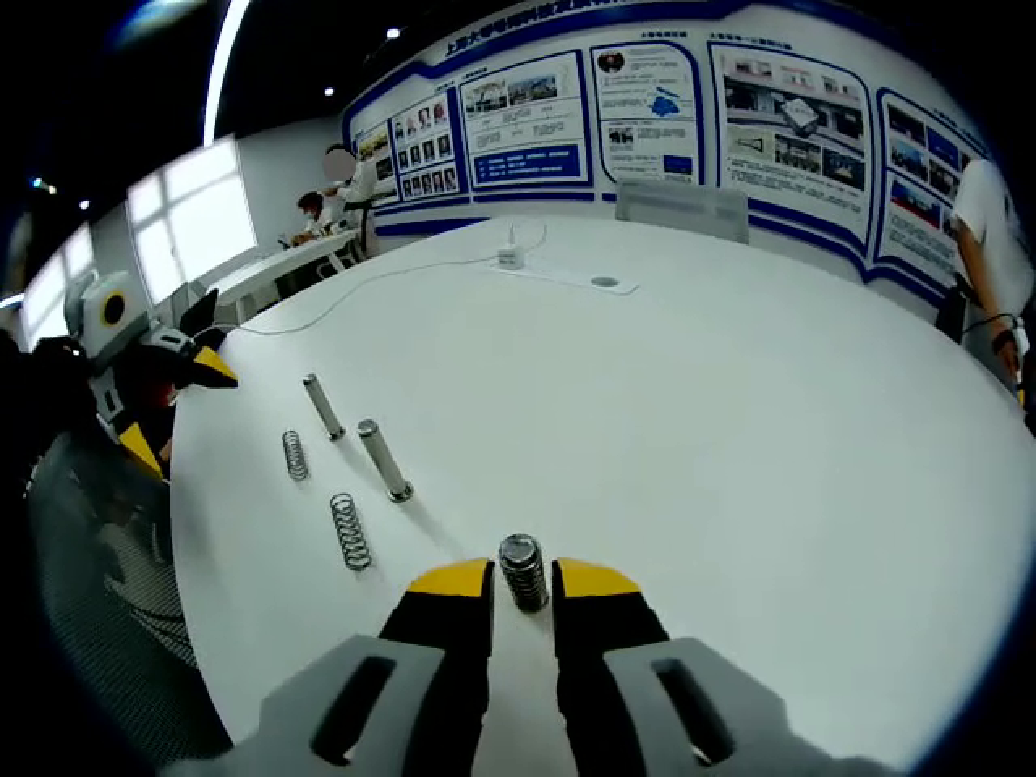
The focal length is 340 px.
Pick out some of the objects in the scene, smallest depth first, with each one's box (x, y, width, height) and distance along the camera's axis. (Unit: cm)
- metal spring: [499, 534, 50, 78], 10.3 cm
- metal pin: [358, 419, 56, 84], 16.2 cm
- metal spring: [330, 492, 42, 79], 16.2 cm
- metal pin: [303, 374, 42, 66], 21.3 cm
- metal spring: [282, 429, 27, 52], 21.6 cm
- white plug adapter: [495, 225, 29, 45], 51.6 cm
- grey chair: [615, 181, 134, 63], 81.1 cm
- white desk: [209, 230, 150, 92], 165.5 cm

